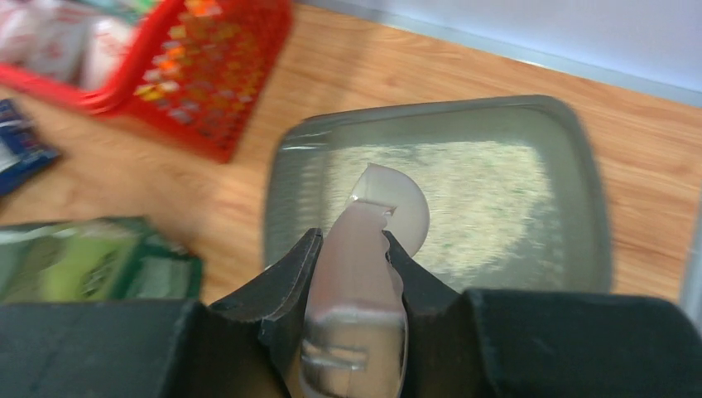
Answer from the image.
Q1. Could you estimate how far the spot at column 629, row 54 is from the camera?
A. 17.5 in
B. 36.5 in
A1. A

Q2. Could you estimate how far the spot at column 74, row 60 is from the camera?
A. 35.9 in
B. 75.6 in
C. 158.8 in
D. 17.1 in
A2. D

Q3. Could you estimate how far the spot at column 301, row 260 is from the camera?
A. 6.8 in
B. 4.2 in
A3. B

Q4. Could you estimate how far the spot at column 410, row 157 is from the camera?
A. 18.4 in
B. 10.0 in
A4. A

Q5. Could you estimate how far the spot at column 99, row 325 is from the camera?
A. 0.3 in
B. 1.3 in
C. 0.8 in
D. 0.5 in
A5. B

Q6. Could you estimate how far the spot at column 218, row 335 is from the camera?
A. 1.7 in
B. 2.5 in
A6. A

